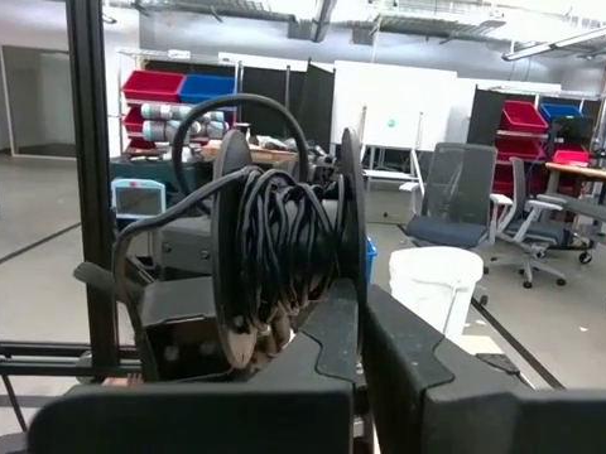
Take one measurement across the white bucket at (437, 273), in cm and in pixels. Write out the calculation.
True size ≈ 40.9 cm
Edges: (390, 272), (470, 299)
Apparent size = √((470 - 390)² + (299 - 272)²) = 84 px
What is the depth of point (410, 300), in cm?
183.4
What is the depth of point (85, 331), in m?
2.133
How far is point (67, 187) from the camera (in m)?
5.033
